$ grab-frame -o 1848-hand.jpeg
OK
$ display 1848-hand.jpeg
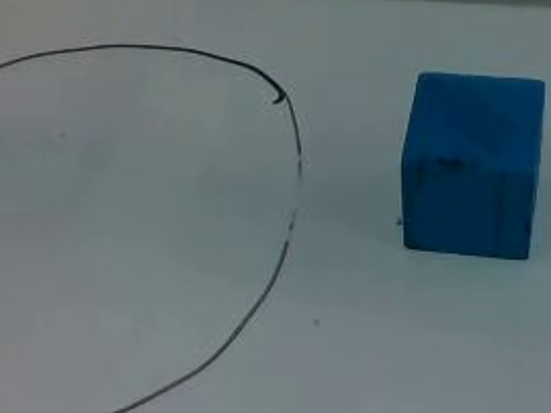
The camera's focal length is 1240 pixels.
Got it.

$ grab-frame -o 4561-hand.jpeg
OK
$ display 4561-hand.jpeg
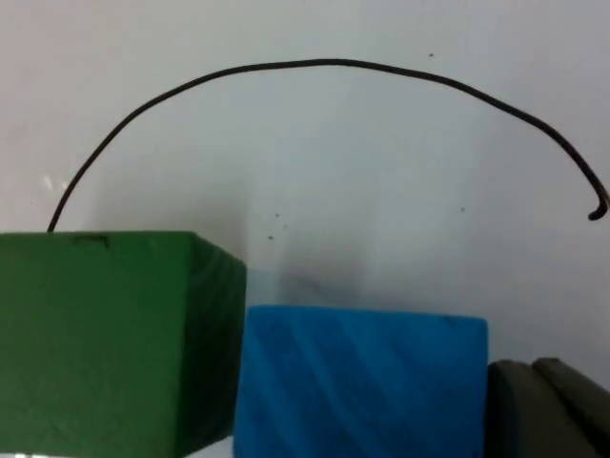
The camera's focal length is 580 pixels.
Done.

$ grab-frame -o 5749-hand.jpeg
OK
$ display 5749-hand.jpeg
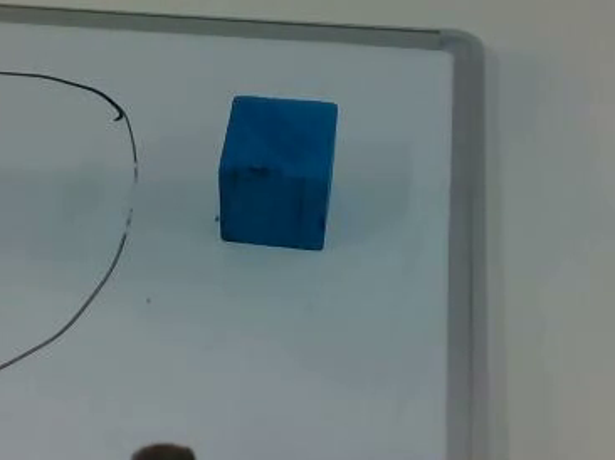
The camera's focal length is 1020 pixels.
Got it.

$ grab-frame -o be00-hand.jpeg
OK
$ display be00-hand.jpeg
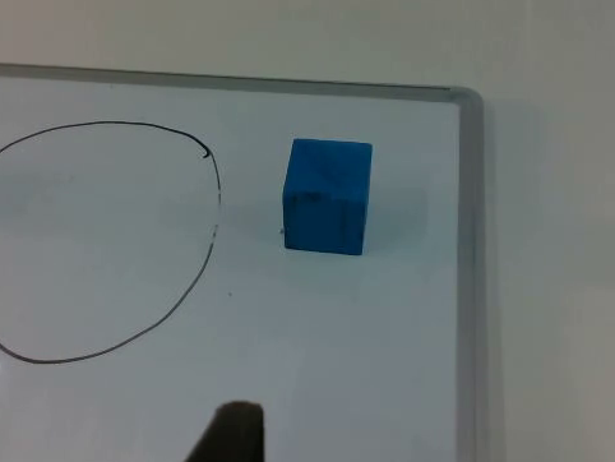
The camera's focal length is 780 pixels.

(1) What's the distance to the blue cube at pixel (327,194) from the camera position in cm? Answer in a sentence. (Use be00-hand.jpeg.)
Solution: The blue cube at pixel (327,194) sits about 44.3 cm away.
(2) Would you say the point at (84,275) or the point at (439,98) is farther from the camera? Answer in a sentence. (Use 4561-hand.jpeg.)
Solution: The point at (439,98) lies farther out.
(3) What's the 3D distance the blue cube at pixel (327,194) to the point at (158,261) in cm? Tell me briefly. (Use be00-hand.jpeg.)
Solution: About 11.7 cm apart.
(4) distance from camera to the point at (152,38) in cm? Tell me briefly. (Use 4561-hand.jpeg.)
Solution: Somewhere near 19.8 cm.
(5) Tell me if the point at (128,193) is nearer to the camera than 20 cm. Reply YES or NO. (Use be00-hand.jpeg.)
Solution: NO
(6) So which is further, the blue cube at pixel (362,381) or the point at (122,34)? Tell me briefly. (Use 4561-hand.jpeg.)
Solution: the point at (122,34)
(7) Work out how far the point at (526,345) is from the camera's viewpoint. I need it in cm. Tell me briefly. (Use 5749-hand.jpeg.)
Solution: Somewhere near 45.0 cm.
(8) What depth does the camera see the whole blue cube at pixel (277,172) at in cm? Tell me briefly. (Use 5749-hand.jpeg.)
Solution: 44.1 cm from the camera.
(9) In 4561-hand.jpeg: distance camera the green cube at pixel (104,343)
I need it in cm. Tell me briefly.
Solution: Estimated at 12.5 cm.
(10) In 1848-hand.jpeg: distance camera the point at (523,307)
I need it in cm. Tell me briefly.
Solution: Somewhere near 45.3 cm.
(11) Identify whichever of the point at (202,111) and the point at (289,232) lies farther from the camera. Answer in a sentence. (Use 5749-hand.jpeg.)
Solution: The point at (202,111) sits farther back.
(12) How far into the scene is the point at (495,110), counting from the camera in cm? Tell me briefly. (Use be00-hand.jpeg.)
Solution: Looks like 57.3 cm.
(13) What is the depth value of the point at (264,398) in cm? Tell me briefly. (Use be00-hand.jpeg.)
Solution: Somewhere near 41.3 cm.
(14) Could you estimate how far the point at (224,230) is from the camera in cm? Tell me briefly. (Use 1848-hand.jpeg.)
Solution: Close to 49.9 cm.
